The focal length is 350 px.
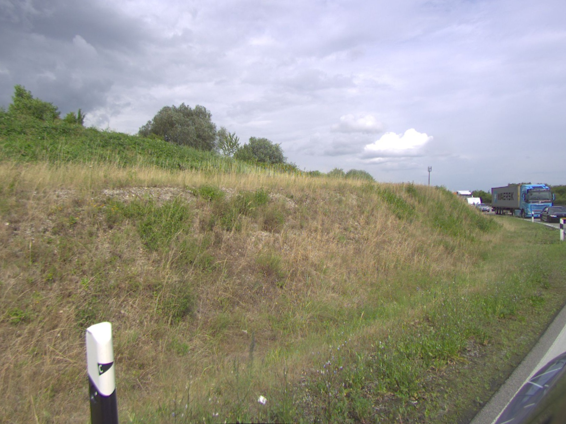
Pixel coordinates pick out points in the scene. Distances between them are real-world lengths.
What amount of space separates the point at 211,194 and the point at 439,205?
15763mm

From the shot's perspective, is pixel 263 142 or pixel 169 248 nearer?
pixel 169 248

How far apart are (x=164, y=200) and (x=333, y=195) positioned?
6.99 meters

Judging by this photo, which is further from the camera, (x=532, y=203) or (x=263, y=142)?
(x=263, y=142)

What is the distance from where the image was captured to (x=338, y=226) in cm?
1011

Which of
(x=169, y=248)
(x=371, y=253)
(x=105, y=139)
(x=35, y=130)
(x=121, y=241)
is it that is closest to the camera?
(x=121, y=241)

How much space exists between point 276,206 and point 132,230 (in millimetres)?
4099

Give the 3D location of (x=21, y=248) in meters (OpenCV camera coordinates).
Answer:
(-3.75, 0.51, 4.78)

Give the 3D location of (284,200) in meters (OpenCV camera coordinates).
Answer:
(0.04, -0.32, 9.79)

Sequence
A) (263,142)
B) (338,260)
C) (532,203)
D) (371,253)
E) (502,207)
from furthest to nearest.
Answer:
(263,142) > (502,207) > (532,203) > (371,253) > (338,260)

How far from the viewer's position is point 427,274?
958cm

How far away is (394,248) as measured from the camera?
34.9 feet

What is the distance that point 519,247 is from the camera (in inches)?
567

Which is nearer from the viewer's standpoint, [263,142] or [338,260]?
[338,260]

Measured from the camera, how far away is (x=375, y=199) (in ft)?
48.7

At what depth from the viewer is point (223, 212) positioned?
7727mm

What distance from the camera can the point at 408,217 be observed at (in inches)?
567

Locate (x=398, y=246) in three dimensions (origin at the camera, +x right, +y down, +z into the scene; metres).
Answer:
(3.05, 0.87, 9.56)

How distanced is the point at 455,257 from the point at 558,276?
11.7 ft

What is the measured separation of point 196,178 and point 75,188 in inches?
164

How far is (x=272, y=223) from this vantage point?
840 centimetres

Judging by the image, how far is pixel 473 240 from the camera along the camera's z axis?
50.0 ft

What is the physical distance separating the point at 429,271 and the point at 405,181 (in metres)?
16.6
